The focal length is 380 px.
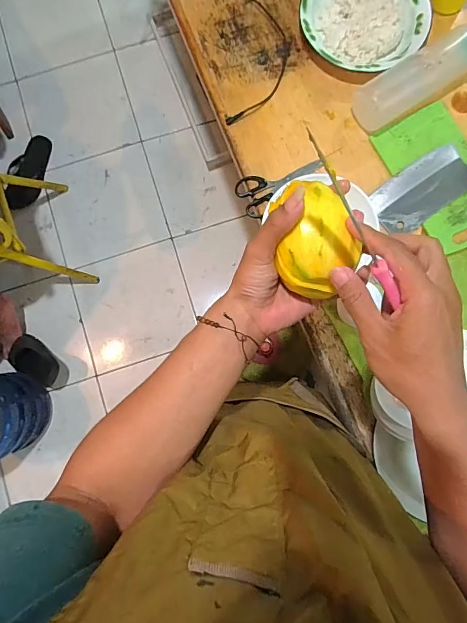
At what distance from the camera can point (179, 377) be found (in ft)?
1.17

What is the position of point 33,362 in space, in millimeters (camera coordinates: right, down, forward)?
(-676, 170, 1334)

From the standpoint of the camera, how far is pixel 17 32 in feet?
5.04

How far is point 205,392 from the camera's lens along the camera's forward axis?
0.36m

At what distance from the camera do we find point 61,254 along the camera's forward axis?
1463 mm

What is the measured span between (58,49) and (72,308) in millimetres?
1026

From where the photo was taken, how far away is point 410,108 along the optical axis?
606 millimetres

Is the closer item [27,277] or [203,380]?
[203,380]

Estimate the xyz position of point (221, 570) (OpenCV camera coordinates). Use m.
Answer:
(-0.007, 0.157, 0.237)

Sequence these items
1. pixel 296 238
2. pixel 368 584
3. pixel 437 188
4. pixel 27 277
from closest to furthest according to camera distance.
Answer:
pixel 368 584 → pixel 296 238 → pixel 437 188 → pixel 27 277

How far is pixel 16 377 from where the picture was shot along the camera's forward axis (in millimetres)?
1322

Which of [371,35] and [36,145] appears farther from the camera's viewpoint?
[36,145]

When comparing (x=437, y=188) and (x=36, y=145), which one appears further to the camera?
(x=36, y=145)

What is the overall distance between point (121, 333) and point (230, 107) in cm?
99.8

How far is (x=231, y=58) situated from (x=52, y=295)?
3.583 ft

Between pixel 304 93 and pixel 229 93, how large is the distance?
128 mm

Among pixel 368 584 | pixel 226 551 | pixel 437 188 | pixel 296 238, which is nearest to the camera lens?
pixel 368 584

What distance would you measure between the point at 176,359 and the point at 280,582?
0.19 metres

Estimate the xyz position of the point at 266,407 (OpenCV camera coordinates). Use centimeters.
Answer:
(4.4, 12.6, 50.6)

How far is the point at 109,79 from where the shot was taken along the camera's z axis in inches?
59.15

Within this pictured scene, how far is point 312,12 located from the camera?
641 millimetres

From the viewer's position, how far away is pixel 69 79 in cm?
150.7

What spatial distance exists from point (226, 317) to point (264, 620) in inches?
8.78
